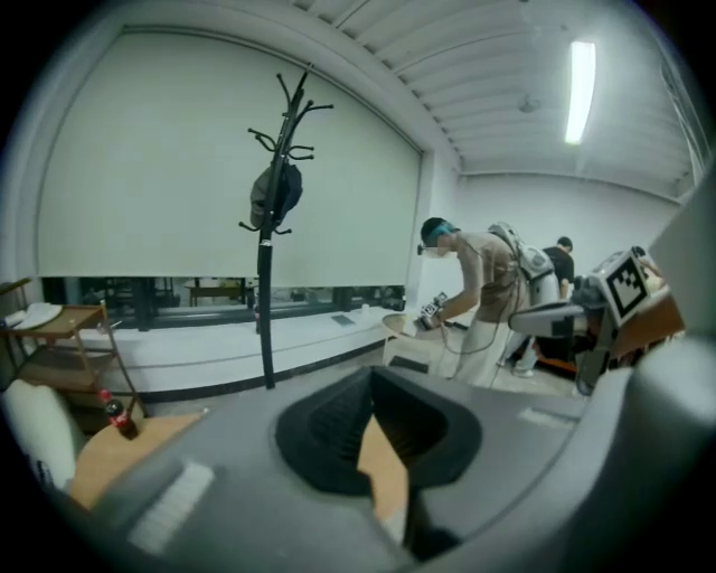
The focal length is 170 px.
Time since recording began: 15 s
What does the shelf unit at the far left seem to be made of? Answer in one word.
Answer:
Wood
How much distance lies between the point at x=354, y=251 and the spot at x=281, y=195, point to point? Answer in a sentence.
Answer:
Between the point at x=354, y=251 and the spot at x=281, y=195, the distance is 0.99m.
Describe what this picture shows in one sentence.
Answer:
A fisheye view of a pale room shows a dark gripper in the foreground, a black coat rack by a large window blind, and people standing farther back on the right.
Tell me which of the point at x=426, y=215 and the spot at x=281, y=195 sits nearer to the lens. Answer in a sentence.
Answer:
From the camera's viewpoint, the closer of the point at x=426, y=215 and the spot at x=281, y=195 is the spot at x=281, y=195.
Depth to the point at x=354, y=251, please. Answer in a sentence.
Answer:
The camera sees the point at x=354, y=251 at a depth of 1.54m.
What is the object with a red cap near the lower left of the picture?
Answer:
It is a bottle of dark drink with a red label.
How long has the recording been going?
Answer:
The recording has been going for 15 seconds.
